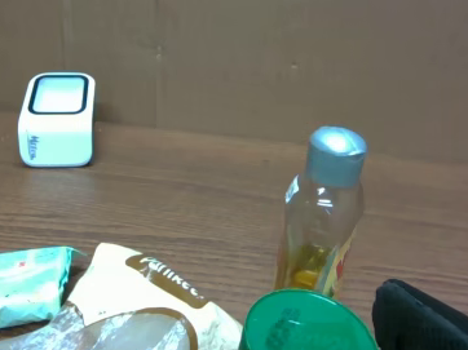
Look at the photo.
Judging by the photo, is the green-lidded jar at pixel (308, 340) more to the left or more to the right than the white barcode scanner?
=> Right.
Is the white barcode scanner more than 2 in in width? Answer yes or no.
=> Yes.
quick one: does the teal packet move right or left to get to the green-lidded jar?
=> Right.
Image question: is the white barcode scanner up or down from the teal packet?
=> Up.
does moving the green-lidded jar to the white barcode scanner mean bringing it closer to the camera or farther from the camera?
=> Farther.
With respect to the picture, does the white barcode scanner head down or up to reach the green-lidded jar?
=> Down.
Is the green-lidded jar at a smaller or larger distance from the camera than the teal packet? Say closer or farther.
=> Closer.
